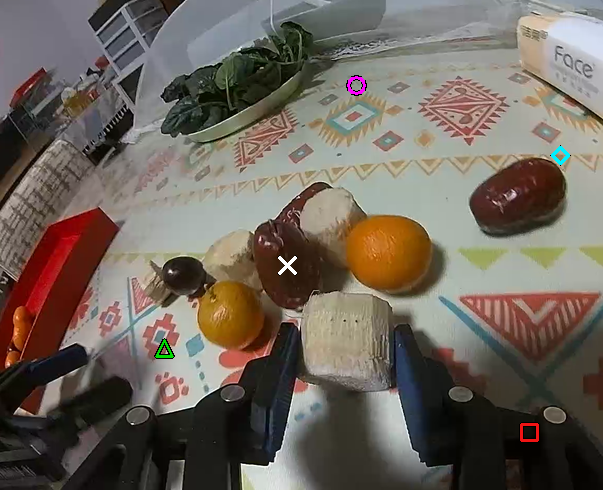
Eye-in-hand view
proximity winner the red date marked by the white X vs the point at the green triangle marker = The red date marked by the white X
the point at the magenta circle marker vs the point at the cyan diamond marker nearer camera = The point at the cyan diamond marker
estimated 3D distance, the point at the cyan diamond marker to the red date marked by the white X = 174 millimeters
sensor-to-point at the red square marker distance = 54 millimeters
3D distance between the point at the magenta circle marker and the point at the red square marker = 323 millimeters
